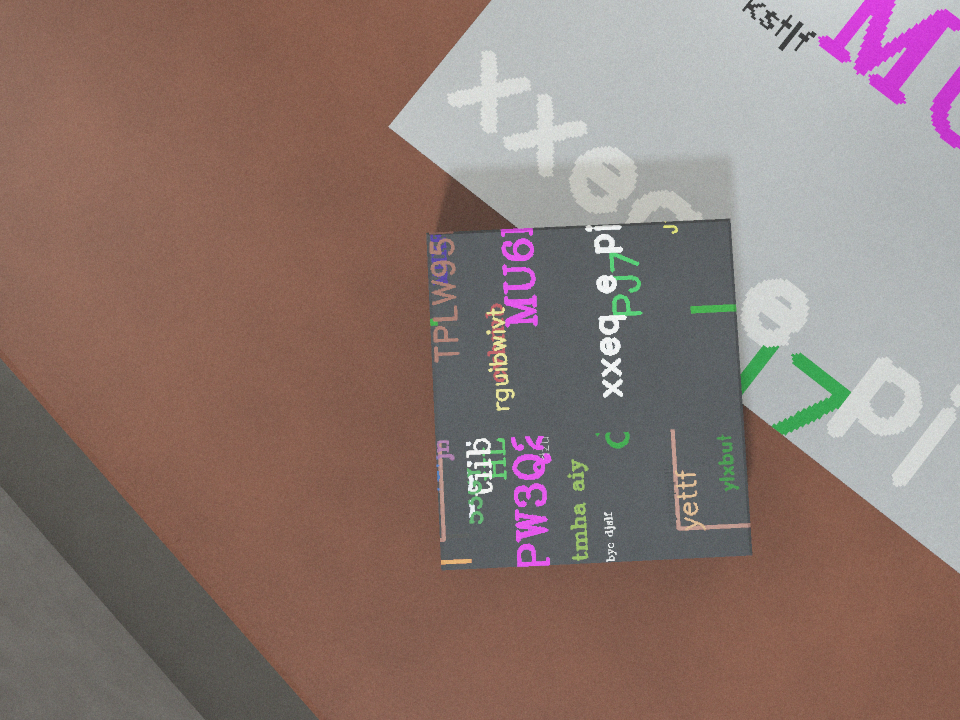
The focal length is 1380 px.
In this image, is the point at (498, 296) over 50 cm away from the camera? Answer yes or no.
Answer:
No
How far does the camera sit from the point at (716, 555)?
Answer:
About 32.3 cm
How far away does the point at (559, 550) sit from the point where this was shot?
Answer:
About 32.3 cm
